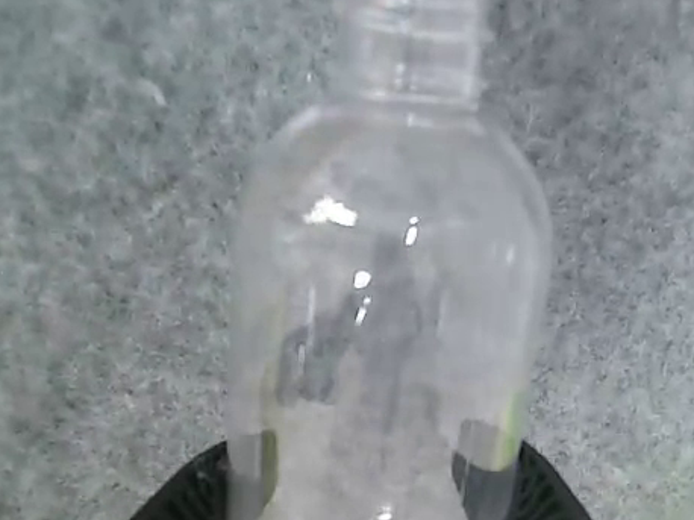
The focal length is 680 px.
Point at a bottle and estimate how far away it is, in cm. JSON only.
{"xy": [390, 250], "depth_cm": 15.0}
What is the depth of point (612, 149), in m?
0.175
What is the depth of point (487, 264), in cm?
15.9
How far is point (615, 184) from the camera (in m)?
0.177
